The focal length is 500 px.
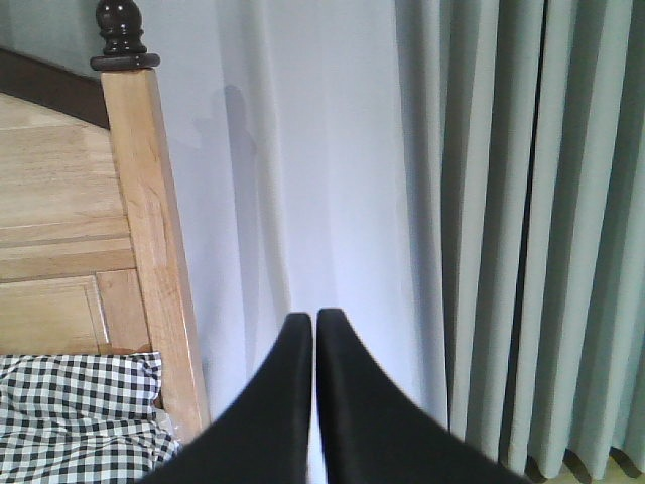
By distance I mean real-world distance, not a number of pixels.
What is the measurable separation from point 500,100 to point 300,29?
41.3cm

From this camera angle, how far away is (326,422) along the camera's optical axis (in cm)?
10.5

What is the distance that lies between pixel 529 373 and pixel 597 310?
21.3 centimetres

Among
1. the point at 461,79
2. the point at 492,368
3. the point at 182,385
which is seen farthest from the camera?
the point at 492,368

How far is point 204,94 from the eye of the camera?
848 millimetres

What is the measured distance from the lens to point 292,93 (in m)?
0.815

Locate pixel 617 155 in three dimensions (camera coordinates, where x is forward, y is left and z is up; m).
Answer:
(1.036, -0.620, 0.133)

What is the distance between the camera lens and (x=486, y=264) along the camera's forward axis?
3.525ft

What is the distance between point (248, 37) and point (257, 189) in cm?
24.9

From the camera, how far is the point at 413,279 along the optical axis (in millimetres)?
977

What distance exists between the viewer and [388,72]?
82.8cm

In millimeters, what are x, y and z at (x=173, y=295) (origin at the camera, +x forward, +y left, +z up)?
(790, 219, -118)

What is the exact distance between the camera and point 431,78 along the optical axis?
35.05 inches

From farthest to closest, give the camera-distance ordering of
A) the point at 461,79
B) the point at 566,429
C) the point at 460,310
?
1. the point at 566,429
2. the point at 460,310
3. the point at 461,79

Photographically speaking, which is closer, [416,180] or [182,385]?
[182,385]

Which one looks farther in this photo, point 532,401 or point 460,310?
point 532,401

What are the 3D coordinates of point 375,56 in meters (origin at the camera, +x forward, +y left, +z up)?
(0.824, -0.102, 0.268)

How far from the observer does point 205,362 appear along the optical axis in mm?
929

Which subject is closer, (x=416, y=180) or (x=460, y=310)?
(x=416, y=180)

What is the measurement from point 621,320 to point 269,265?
2.548 ft

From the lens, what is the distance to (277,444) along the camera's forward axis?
67mm

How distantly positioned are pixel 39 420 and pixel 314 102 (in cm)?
64.4

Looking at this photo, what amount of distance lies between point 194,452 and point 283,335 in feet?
0.124
